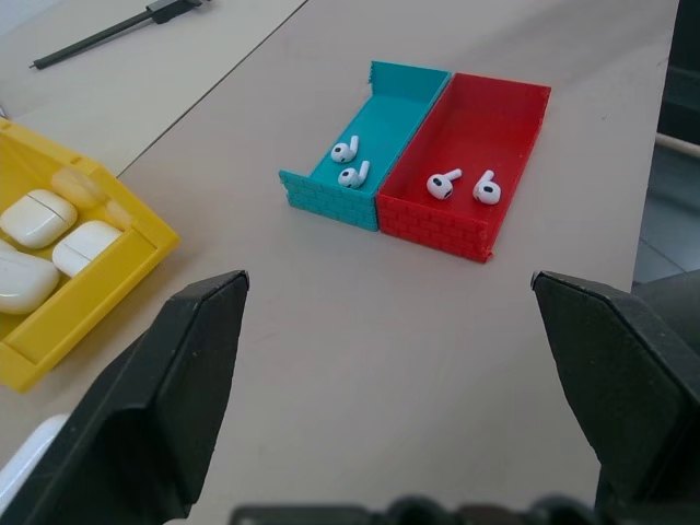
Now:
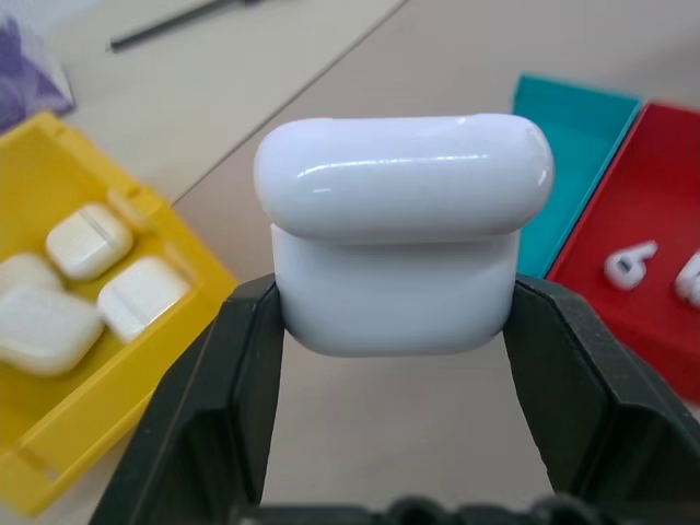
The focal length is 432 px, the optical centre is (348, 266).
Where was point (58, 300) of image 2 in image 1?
[17, 256]
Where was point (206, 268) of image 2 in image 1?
[136, 211]
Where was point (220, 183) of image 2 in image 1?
[145, 166]
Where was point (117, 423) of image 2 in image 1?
[79, 324]
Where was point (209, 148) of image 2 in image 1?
[134, 140]
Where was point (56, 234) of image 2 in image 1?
[9, 213]
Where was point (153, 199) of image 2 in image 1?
[90, 165]
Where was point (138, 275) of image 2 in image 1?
[83, 232]
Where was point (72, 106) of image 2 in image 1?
[5, 118]
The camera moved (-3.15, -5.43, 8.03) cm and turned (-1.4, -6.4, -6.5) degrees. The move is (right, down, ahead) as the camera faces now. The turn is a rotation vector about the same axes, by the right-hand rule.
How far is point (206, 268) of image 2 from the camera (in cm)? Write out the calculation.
Match in image 1: (136, 211)
Lens distortion: small
Corrected for the turn = (136, 211) rotated by (1.4, 6.4, 6.5) degrees = (200, 183)
Parallax in y = 183 - 268 = -85 px
Pixels from centre = 183 - 266 = -83 px
Depth = (focal length * move down - pixels from centre * move ahead) / parallax = (432 * (-5.43) - (-83) * 8.03) / (-85) = (-2345.76 - (-666.49)) / (-85) = -1679.27 / (-85) = 19.8 cm
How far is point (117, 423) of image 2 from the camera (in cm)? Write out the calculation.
Match in image 1: (79, 324)
Lens distortion: small
Corrected for the turn = (79, 324) rotated by (1.4, 6.4, 6.5) degrees = (138, 284)
Parallax in y = 284 - 423 = -139 px
Pixels from centre = 284 - 266 = 18 px
Depth = (focal length * move down - pixels from centre * move ahead) / parallax = (432 * (-5.43) - 18 * 8.03) / (-139) = (-2345.76 - 144.54) / (-139) = -2490.3 / (-139) = 17.9 cm
